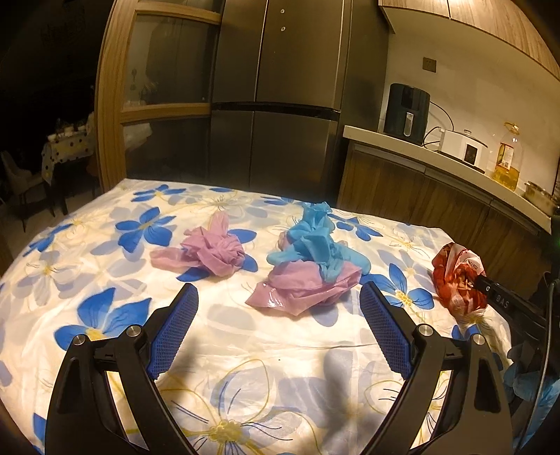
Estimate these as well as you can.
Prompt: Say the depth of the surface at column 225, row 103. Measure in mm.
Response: Around 929 millimetres

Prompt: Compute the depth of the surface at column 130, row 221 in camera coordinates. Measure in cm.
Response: Around 26.1 centimetres

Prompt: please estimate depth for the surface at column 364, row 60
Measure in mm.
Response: Around 672 millimetres

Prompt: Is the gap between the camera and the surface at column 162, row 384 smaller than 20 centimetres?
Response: Yes

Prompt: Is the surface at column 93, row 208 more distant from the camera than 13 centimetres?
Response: Yes

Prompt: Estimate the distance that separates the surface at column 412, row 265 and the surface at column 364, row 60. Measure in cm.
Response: Around 90.0 centimetres

